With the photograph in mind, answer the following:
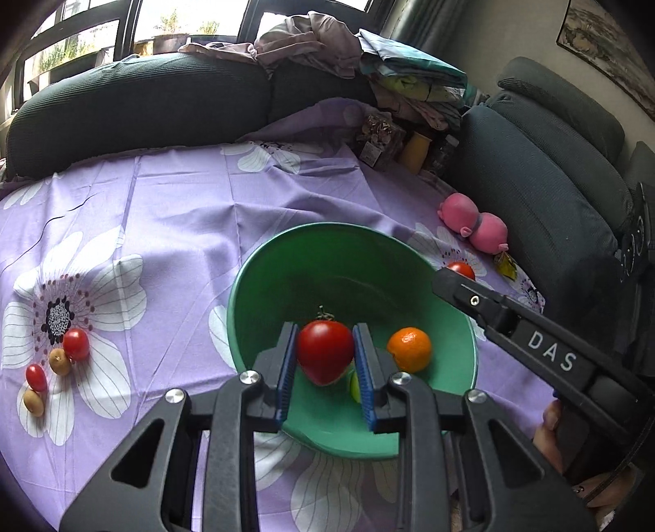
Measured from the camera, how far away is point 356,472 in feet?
0.451

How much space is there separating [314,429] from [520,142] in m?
0.843

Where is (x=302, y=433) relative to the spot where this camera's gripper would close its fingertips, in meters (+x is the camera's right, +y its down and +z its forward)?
(-0.013, 0.050, -0.023)

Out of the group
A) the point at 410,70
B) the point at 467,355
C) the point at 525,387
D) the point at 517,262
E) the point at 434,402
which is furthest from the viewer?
the point at 517,262

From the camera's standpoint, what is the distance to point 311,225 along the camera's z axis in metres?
0.219

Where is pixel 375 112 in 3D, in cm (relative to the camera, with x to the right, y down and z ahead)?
(10.8, -36.2, 49.8)

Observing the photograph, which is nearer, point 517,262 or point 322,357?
point 322,357

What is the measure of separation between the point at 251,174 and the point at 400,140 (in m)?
0.351

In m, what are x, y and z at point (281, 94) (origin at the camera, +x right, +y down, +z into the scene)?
(-0.107, -0.389, 0.459)

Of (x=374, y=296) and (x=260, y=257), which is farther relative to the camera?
(x=374, y=296)

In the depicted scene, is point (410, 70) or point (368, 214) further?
point (410, 70)

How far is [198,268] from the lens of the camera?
0.212 metres

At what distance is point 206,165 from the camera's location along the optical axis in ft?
1.202

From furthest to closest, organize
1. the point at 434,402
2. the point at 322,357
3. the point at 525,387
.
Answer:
the point at 525,387 > the point at 322,357 > the point at 434,402

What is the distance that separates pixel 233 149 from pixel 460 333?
475 millimetres

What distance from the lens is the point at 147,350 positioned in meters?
0.163

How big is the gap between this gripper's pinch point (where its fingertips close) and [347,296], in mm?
139

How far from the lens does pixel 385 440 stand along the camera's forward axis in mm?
155

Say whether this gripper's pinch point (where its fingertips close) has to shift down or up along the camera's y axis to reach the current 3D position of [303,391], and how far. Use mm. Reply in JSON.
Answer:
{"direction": "down", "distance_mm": 68}

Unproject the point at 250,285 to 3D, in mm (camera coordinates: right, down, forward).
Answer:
(-58, 13, 181)

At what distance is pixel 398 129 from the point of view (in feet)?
1.575

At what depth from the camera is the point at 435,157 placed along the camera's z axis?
601 mm

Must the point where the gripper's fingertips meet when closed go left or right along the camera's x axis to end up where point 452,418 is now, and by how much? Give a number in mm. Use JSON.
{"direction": "right", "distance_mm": 40}

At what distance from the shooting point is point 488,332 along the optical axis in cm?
7.0

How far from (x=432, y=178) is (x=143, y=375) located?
727 millimetres

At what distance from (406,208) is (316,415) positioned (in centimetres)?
40.9

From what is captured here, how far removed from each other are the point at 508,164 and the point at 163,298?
0.781m
